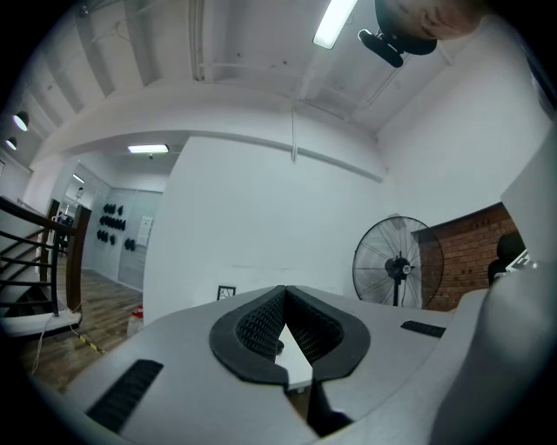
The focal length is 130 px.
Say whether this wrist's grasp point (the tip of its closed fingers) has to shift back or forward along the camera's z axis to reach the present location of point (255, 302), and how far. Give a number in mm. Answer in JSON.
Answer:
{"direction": "back", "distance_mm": 34}

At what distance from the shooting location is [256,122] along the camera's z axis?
44.97 inches

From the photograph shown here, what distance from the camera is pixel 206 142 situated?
3.318ft

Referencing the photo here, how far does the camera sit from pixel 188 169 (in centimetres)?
91.0

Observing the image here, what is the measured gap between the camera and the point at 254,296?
8.5 cm

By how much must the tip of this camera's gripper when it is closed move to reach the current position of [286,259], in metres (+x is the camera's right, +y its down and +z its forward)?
(0.034, 0.215, 0.800)

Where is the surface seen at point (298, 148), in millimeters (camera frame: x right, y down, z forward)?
(167, -717, 1175)

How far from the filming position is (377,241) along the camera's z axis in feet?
2.911

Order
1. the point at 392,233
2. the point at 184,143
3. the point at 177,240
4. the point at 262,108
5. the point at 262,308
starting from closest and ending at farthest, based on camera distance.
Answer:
the point at 262,308 → the point at 177,240 → the point at 392,233 → the point at 184,143 → the point at 262,108

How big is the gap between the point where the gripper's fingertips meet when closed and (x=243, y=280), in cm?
80.7

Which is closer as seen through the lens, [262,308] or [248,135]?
[262,308]

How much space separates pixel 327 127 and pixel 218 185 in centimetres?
149.4

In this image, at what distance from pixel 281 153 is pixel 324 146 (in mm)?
503

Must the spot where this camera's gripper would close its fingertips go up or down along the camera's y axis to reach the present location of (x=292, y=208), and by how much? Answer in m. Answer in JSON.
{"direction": "up", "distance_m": 0.162}

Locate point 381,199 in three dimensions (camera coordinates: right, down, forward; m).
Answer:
(1.237, -0.275, 1.375)

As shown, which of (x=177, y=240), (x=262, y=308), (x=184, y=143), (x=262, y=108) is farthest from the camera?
(x=262, y=108)

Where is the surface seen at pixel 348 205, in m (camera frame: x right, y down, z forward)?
(0.660, -0.159, 1.197)

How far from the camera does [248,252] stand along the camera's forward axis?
863mm

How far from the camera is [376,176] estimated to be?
139.7cm

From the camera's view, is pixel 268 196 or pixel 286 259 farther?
pixel 268 196

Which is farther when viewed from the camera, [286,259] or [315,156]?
[315,156]

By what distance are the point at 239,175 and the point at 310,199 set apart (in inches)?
24.36

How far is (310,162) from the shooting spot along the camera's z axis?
48.15 inches

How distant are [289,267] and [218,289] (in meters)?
0.495

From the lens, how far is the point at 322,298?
80 millimetres

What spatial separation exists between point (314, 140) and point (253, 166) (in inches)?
29.59

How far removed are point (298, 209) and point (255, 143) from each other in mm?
748
